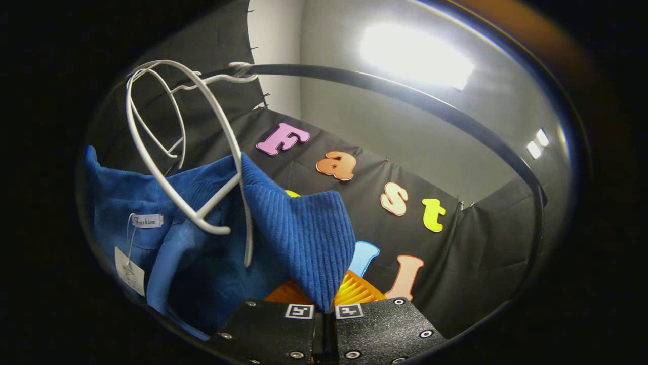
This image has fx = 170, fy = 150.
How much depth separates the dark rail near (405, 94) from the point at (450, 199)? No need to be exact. ~81 cm
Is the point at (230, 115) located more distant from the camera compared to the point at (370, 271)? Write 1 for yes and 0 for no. 1
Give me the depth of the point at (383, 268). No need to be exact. ~63 cm
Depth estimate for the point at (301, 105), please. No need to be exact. ~257 cm
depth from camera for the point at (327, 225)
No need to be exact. ~11 cm
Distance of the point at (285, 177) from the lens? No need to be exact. ~90 cm
